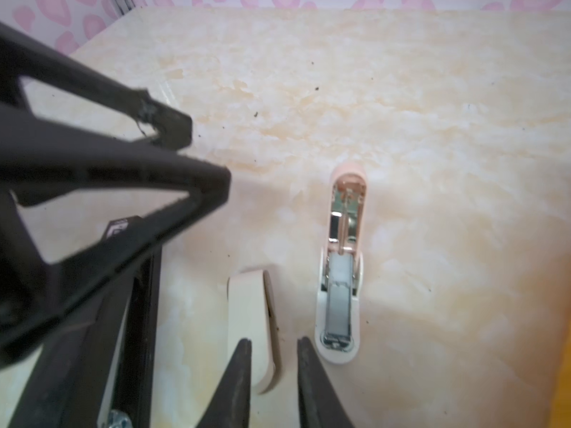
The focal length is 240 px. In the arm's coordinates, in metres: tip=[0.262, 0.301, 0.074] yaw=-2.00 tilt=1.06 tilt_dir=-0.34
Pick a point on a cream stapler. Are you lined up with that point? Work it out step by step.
Cream stapler: at (252, 318)
Going straight down, the gripper lands at: (286, 363)
Error right in the picture ≈ -0.015 m
Error up in the picture ≈ 0.018 m
Picture right, in the arm's axes = (cos(yaw), sin(yaw)) = (cos(-2.00), sin(-2.00)) = (-0.416, -0.909)
Picture up, in the arm's axes = (-sin(yaw), cos(yaw)) = (0.909, -0.416)
Move = error right × picture right + error up × picture up = -0.015 × (-0.416, -0.909) + 0.018 × (0.909, -0.416) = (0.023, 0.006) m
New position = tip + move = (0.262, 0.301) + (0.023, 0.006) = (0.285, 0.307) m
Length of the move = √(0.023² + 0.006²) = 0.024 m
Lined up (within 0.02 m)? 0.024 ≥ 0.02, so no
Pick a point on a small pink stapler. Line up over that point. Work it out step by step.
Small pink stapler: at (339, 296)
Going straight down, the gripper lands at: (286, 363)
Error right in the picture ≈ 0.036 m
Error up in the picture ≈ 0.033 m
Picture right, in the arm's axes = (cos(yaw), sin(yaw)) = (cos(-2.00), sin(-2.00)) = (-0.416, -0.909)
Picture up, in the arm's axes = (-sin(yaw), cos(yaw)) = (0.909, -0.416)
Move = error right × picture right + error up × picture up = 0.036 × (-0.416, -0.909) + 0.033 × (0.909, -0.416) = (0.015, -0.046) m
New position = tip + move = (0.262, 0.301) + (0.015, -0.046) = (0.277, 0.255) m
Length of the move = √(0.015² + (-0.046)²) = 0.048 m
Lined up before moving (within 0.02 m)? 0.048 ≥ 0.02, so no
